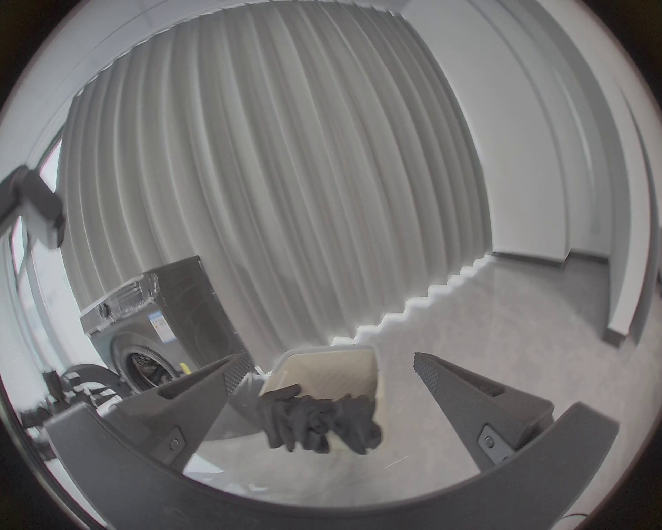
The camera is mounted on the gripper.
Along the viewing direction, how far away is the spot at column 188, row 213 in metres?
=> 0.74 m
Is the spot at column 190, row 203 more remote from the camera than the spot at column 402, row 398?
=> Yes
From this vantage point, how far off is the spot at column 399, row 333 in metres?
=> 1.03 m
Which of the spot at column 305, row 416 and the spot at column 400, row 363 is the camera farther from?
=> The spot at column 400, row 363
